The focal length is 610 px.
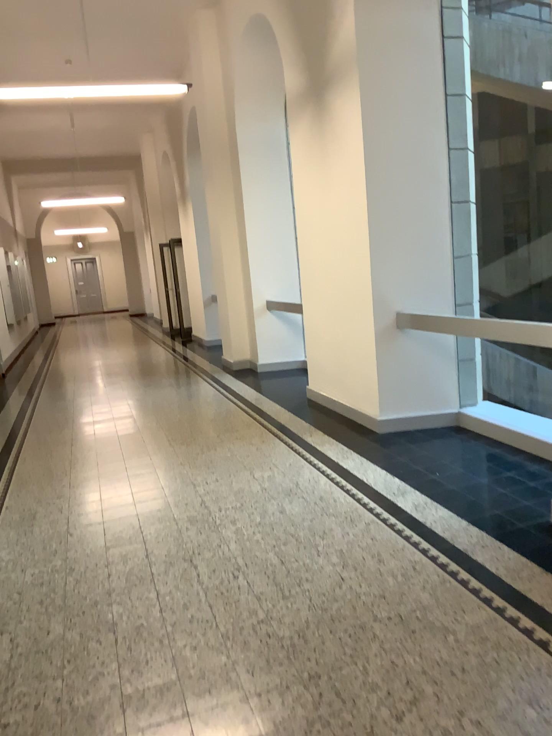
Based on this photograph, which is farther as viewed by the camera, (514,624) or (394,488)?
(394,488)

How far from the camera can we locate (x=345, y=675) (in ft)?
6.95

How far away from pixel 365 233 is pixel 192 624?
3.16m

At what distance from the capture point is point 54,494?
423 cm

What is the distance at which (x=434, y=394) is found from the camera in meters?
4.89

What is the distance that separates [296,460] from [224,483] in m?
0.61

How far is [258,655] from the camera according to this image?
2.27 meters

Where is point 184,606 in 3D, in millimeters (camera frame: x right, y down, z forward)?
(-402, 1040, 2648)

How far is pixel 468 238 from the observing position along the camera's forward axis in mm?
4742

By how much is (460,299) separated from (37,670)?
3790 mm

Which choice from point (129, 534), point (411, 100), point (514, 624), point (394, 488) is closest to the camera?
point (514, 624)

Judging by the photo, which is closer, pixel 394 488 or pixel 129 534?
pixel 129 534

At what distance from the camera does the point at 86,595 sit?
9.31 feet

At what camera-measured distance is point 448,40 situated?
14.5 ft

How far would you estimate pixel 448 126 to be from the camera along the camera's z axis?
4523 mm

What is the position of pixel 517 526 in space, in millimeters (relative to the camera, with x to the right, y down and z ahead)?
(1212, 808, 3090)

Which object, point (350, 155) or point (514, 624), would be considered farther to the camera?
point (350, 155)

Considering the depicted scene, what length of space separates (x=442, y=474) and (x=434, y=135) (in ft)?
8.18

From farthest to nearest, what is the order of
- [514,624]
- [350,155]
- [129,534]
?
[350,155], [129,534], [514,624]

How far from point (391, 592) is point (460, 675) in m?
0.57

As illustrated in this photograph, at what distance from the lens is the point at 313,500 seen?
3691mm

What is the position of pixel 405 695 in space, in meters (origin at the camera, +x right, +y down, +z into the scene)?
(0.42, 1.07, 2.00)

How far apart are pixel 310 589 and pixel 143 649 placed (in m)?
0.74
